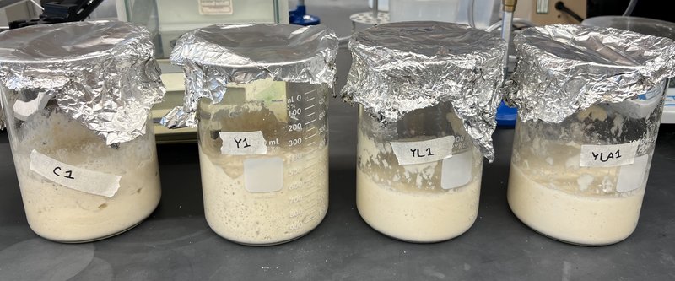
> Guess how far the glass beaker seen at (265,160) is from the lens.
0.677 metres
> Is the glass beaker seen at (265,160) more than 0.2 metres wide, edge to edge?
no
> I need the width of the sourdough starter seen at (86,154).
0.089 metres
